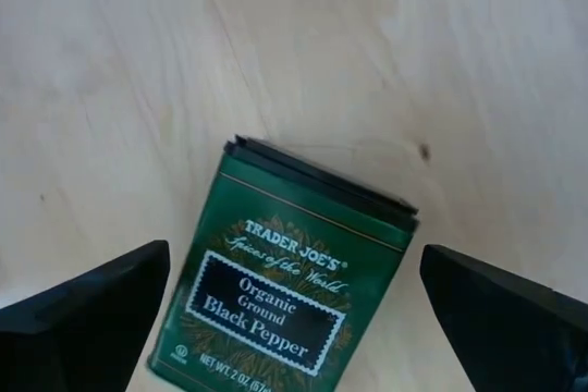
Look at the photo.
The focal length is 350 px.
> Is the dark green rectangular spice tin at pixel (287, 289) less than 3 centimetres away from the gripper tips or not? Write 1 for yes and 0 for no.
1
